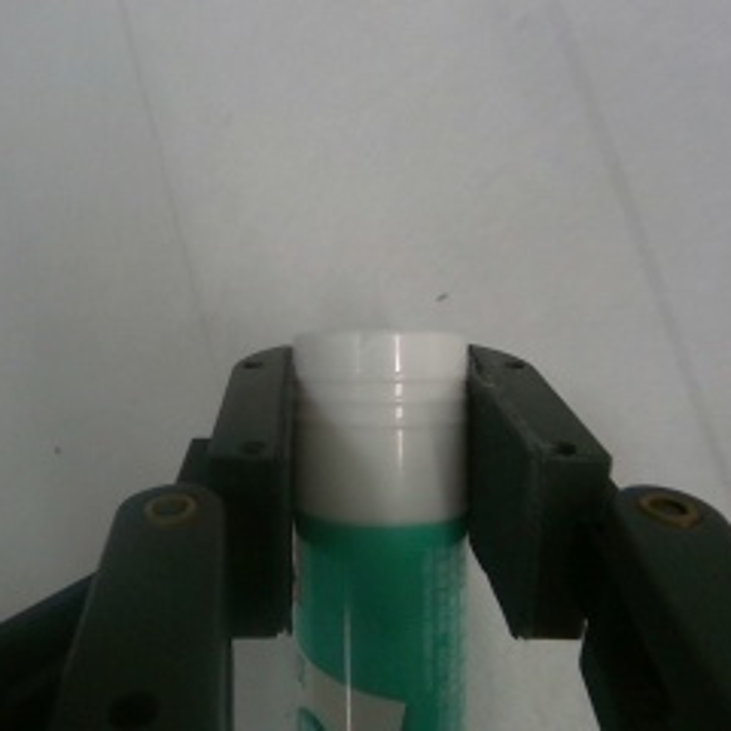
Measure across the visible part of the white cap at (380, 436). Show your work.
Actual size: about 2.5 cm
Opposite edges: (380, 333), (380, 525)
Size in the image = 525 - 333 = 192 px
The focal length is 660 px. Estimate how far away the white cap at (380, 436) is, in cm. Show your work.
Depth = focal length * actual size / size in the image = 660 * 2.5 / 192 = 8.6 cm
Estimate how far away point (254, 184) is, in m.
0.140
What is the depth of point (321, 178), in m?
0.140
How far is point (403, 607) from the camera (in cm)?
8.2
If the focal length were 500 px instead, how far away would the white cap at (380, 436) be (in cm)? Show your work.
Depth = focal length * actual size / size in the image = 500 * 2.5 / 192 = 6.5 cm
